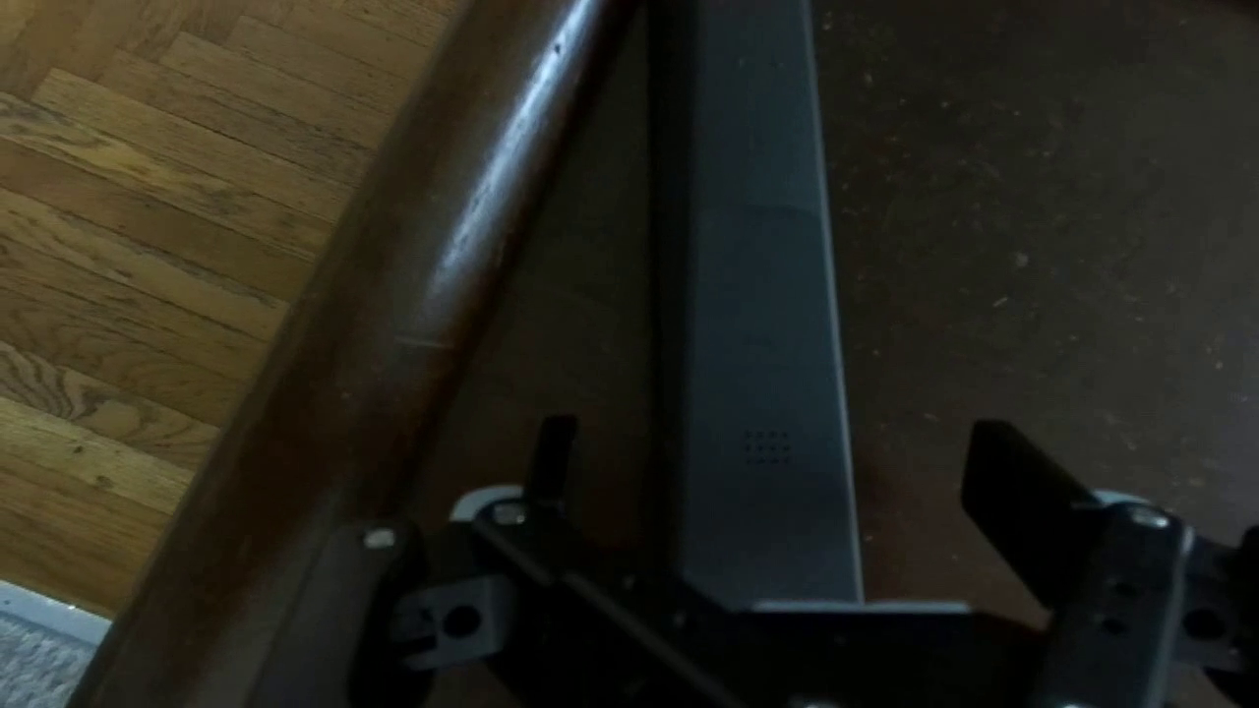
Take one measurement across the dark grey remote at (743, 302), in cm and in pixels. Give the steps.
Actual size ~ 4.4 cm
Endpoints: (654, 309), (836, 295)
Apparent size = sqrt((836 - 654)**2 + (309 - 295)**2) = 183 px
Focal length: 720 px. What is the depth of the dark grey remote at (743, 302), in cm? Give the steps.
Distance from the camera = focal length * actual size / apparent size = 720 * 4.4 / 183 = 17.3 cm
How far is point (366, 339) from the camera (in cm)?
15.7
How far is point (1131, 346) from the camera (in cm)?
20.1
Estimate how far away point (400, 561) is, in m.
0.102
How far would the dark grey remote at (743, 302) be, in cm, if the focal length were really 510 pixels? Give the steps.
Distance from the camera = focal length * actual size / apparent size = 510 * 4.4 / 183 = 12.3 cm
